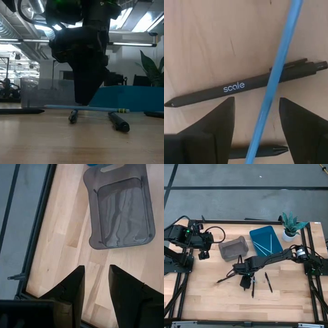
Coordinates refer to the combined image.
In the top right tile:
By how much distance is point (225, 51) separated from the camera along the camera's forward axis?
12.5 cm

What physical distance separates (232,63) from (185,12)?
58 mm

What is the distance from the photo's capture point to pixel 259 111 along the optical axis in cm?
13.4

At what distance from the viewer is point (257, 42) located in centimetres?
12.0

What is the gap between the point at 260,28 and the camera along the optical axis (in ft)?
0.385

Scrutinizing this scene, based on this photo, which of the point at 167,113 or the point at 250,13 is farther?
the point at 167,113

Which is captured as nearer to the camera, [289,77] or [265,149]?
[289,77]

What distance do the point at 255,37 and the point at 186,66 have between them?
6.7cm

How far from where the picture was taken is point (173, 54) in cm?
13.3

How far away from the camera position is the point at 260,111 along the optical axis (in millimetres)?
129

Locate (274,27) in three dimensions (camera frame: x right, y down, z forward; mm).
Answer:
(23, -43, 116)

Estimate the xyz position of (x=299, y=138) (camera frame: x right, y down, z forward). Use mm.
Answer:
(27, 29, 76)

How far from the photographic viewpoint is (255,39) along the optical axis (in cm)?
12.0

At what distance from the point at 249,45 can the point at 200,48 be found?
0.042 m

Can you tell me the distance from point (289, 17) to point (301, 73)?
0.043m

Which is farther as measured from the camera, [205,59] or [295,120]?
[205,59]

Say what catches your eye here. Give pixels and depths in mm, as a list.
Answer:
- light blue pencil (280, 54): 113 mm
- black pen (235, 86): 123 mm

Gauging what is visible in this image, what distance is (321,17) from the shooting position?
0.110m
